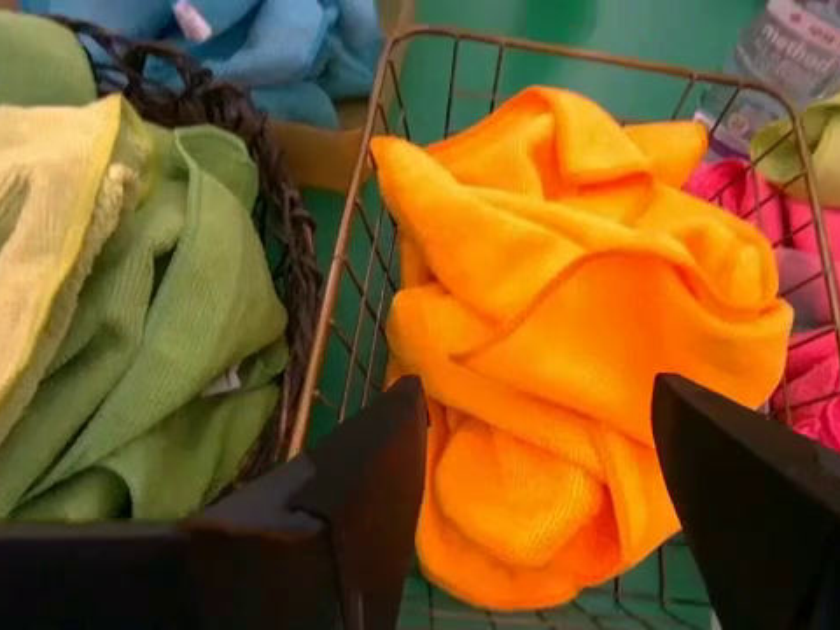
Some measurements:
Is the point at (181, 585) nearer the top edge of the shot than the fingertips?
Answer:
No.
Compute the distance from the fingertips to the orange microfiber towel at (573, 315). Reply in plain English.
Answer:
The fingertips are 11.7 cm from the orange microfiber towel at (573, 315).
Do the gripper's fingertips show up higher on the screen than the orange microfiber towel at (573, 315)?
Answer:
No.
